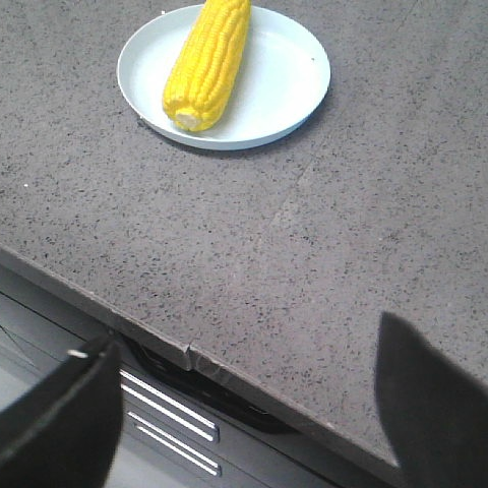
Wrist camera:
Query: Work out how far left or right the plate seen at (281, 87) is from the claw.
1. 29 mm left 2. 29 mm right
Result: 2.
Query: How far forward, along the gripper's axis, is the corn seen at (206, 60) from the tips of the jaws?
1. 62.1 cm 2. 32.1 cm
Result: 2.
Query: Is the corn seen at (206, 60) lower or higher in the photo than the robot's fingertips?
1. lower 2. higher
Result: 2.
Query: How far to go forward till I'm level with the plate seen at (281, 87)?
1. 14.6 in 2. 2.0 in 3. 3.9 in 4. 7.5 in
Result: 1.
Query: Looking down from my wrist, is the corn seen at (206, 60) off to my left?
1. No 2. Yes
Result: 2.
